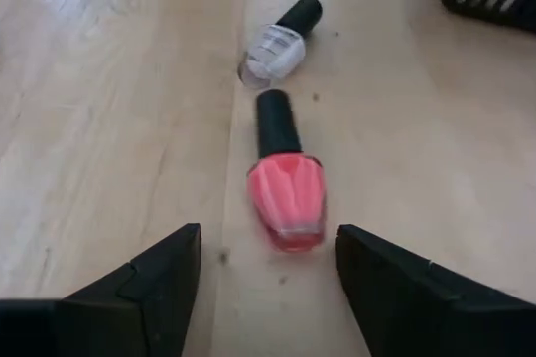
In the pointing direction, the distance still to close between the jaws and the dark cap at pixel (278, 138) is 1.2 centimeters.
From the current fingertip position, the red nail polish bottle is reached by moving 0.5 centimeters to the right, 2.0 centimeters up and 0.5 centimeters back.
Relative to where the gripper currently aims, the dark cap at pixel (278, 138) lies 0.4 centimeters to the right and 3.1 centimeters up.
